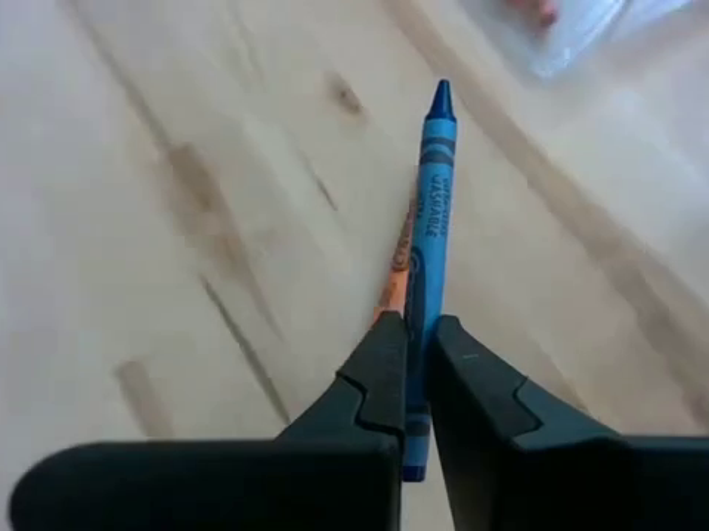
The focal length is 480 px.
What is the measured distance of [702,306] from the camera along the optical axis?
0.158 meters

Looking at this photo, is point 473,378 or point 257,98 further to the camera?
point 257,98

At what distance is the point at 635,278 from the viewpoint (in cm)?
16.3

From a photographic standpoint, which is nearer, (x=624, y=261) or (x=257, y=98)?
(x=624, y=261)

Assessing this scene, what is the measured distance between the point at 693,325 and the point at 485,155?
0.093 metres

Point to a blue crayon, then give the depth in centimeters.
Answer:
[429, 221], 10.6 centimeters

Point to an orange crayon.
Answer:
[393, 280]

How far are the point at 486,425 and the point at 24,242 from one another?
196mm

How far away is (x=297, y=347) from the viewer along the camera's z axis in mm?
170

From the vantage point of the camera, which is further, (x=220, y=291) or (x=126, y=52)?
(x=126, y=52)

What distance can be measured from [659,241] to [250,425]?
15.7 cm

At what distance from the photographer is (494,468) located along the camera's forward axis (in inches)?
2.52

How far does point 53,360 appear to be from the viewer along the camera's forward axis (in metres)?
0.179

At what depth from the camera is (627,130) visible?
0.175 meters

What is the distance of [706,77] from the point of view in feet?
0.579

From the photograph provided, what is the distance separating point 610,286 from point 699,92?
8.6 cm

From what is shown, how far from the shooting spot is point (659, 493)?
0.034 metres

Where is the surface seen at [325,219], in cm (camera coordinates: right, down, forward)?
(-1.0, -1.7, 18.0)

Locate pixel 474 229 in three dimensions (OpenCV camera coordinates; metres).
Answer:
(0.044, -0.013, 0.173)
